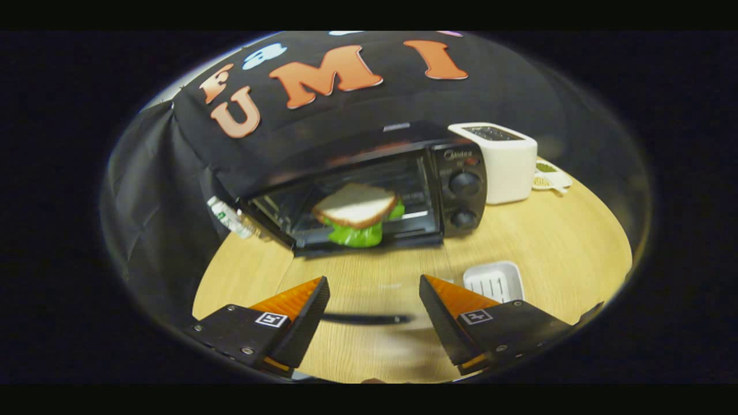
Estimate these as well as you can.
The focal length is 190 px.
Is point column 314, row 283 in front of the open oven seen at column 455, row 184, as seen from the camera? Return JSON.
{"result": true}
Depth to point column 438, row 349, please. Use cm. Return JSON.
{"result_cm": 16.4}
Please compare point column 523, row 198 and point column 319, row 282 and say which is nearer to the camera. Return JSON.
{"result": "point column 319, row 282"}
